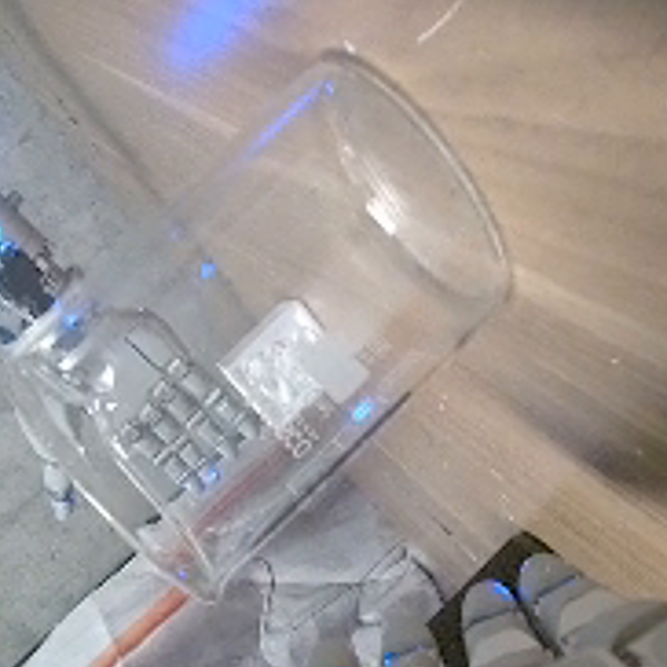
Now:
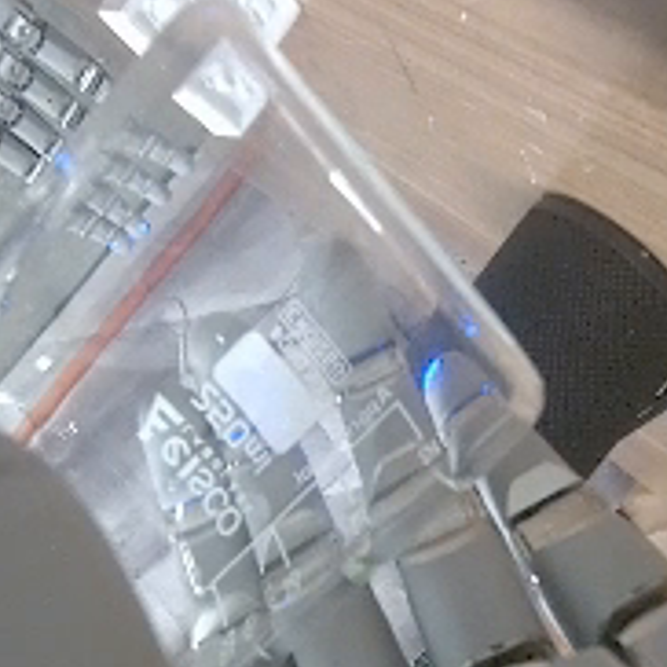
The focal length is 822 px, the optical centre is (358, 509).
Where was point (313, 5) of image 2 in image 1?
[366, 377]
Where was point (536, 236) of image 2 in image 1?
[505, 562]
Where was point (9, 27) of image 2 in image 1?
[162, 359]
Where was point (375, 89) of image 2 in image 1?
[410, 437]
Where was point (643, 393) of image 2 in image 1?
out of view
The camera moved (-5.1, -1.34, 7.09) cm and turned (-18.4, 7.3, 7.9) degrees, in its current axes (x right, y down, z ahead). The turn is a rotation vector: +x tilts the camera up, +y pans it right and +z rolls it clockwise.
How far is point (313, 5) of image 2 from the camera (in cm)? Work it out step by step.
Same point in image 1: (366, 377)
Lens distortion: small, but non-square pixels can throw off triangulation
Estimated depth ≈ 32.9 cm
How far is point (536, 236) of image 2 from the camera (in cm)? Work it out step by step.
Same point in image 1: (505, 562)
Lens distortion: small, but non-square pixels can throw off triangulation
Estimated depth ≈ 29.6 cm
